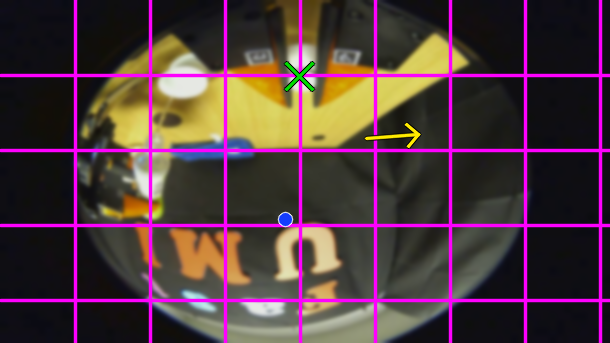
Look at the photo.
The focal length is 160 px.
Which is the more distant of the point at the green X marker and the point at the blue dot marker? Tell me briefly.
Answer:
Farther: the point at the blue dot marker
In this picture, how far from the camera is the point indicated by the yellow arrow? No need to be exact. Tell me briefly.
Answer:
19 in from the camera.
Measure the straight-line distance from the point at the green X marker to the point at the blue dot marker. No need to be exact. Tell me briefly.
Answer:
24 in
